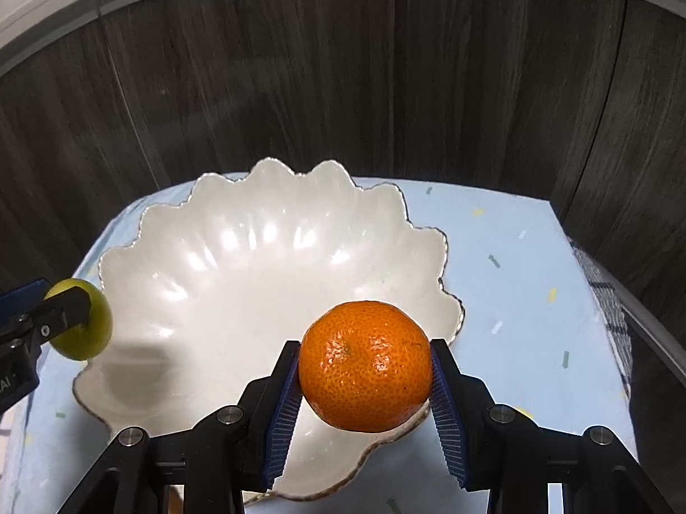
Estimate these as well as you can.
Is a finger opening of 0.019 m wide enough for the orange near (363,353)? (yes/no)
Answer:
no
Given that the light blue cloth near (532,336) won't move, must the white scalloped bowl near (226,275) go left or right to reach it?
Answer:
right
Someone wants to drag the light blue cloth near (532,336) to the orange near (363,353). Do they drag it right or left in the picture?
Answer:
left
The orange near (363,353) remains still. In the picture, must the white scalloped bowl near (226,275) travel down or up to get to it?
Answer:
down
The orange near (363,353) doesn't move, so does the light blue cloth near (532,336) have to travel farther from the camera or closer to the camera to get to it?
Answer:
closer
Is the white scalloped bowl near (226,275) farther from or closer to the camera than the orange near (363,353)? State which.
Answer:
farther
